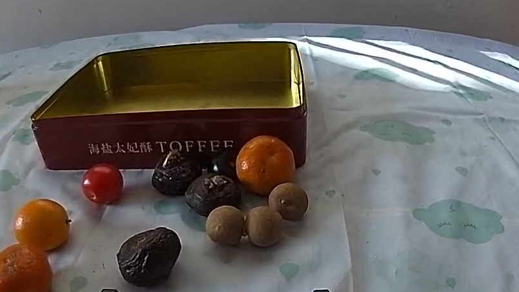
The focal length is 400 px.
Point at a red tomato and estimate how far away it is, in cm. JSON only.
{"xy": [104, 181], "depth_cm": 27.8}
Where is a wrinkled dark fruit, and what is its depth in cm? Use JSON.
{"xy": [147, 257], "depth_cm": 21.0}
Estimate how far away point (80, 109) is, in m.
0.410
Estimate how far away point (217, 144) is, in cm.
29.9
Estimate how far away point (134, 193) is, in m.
0.297
